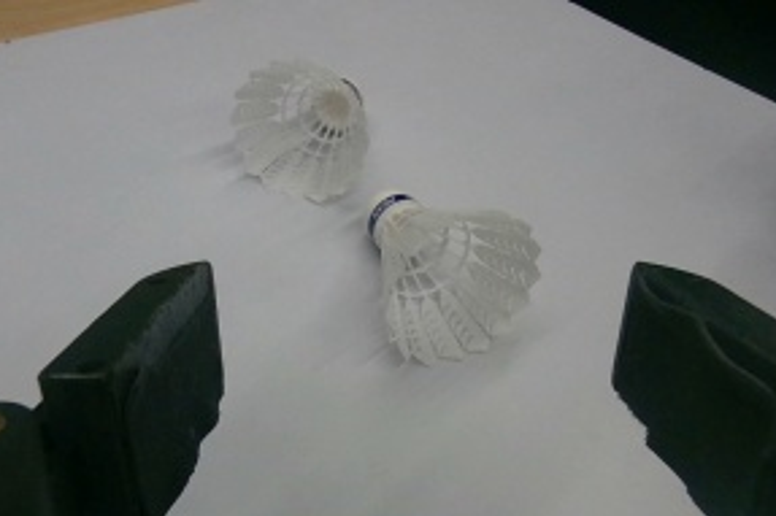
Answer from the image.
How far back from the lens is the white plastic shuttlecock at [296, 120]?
28.1 cm from the camera.
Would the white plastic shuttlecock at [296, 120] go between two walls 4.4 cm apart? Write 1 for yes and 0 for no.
0
